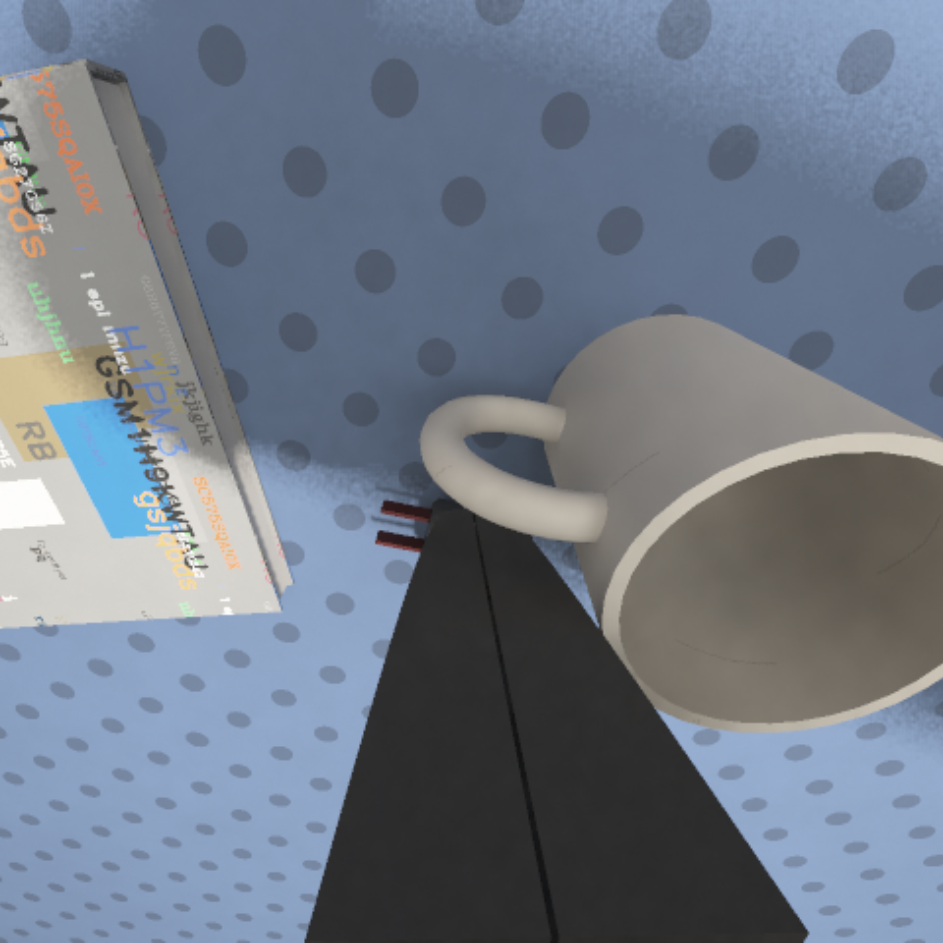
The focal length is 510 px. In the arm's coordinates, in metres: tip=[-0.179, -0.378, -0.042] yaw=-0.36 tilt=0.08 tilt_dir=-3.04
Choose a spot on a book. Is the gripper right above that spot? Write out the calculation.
Book: pixel (16, 372)
Spot straight below the gripper: (471, 462)
Error right in the image ~ -0.132 m
Error up in the image ~ 0.037 m
Image right, in the arm's axes = (cos(yaw), sin(yaw)) = (cos(-0.36), sin(-0.36)) = (0.936, -0.352)
Image up, in the arm's axes = (-sin(yaw), cos(yaw)) = (0.352, 0.936)
Move = error right * image right + error up * image up = -0.132 * (0.936, -0.352) + 0.037 * (0.352, 0.936) = (-0.111, 0.081) m
New position = tip + move = (-0.179, -0.378) + (-0.111, 0.081) = (-0.290, -0.297) m
Length of the move = sqrt((-0.111)**2 + 0.081**2) = 0.137 m
Lined up (within 0.02 m)? 0.137 >= 0.02, so no
